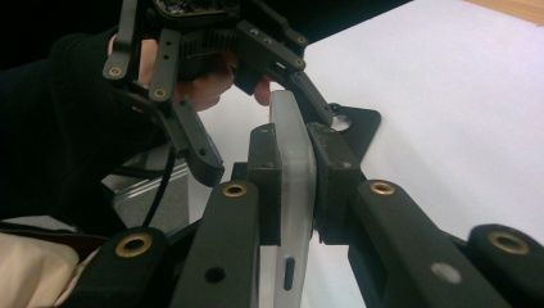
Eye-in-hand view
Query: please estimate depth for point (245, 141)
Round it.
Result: It's 38 cm away.
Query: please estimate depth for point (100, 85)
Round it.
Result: It's 22 cm away.
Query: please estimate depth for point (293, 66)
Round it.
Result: It's 16 cm away.
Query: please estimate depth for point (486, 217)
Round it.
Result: It's 22 cm away.
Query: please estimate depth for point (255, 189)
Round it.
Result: It's 7 cm away.
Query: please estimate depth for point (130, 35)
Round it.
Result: It's 14 cm away.
